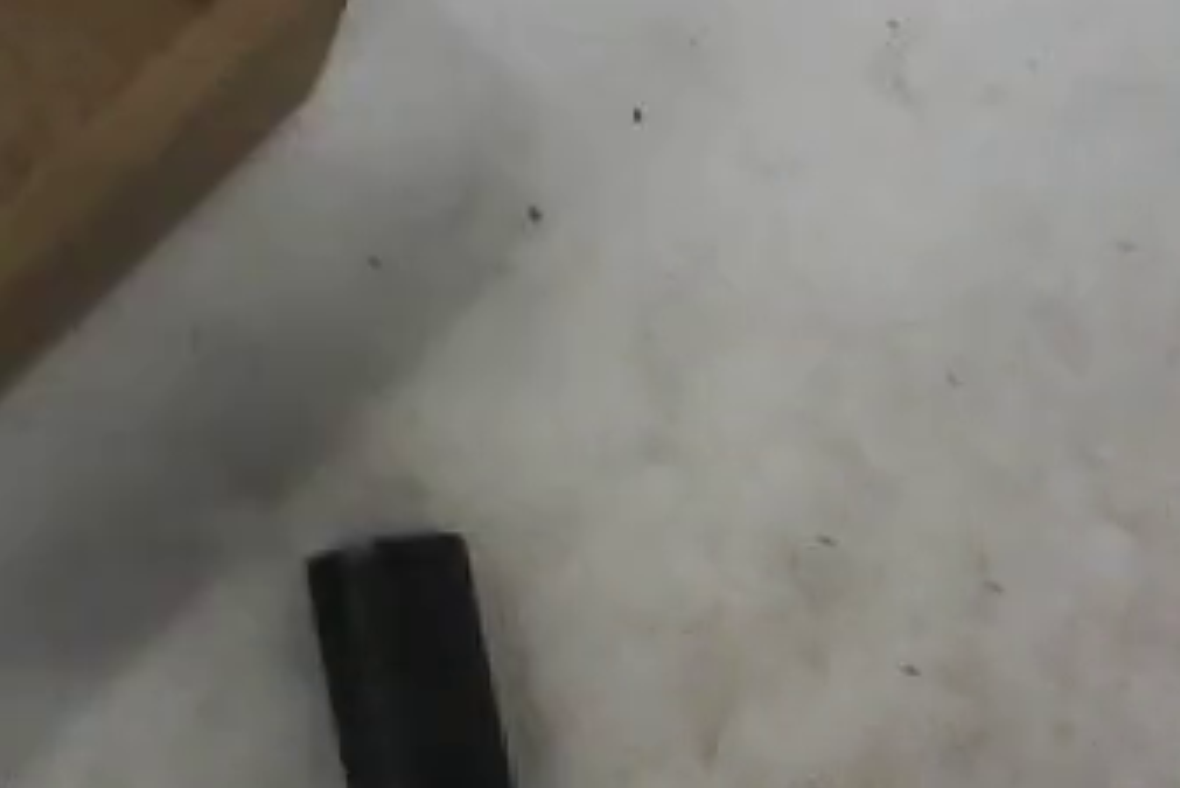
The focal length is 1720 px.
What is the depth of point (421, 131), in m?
0.229
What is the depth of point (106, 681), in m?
0.205
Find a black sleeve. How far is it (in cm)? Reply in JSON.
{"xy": [411, 691], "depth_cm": 19.9}
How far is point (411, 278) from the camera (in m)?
0.225
